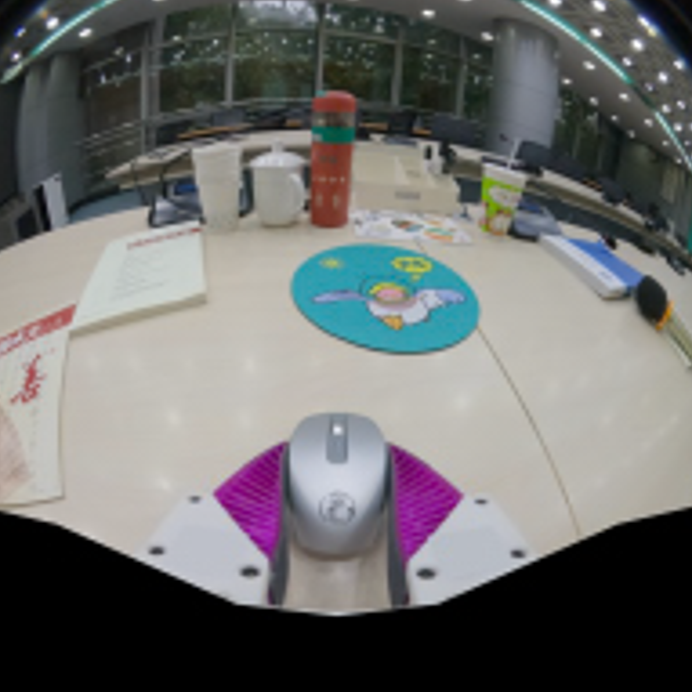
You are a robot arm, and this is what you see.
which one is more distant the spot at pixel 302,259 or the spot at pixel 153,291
spot at pixel 302,259

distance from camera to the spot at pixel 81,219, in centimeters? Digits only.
268.9

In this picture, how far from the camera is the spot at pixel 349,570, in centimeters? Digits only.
14.9

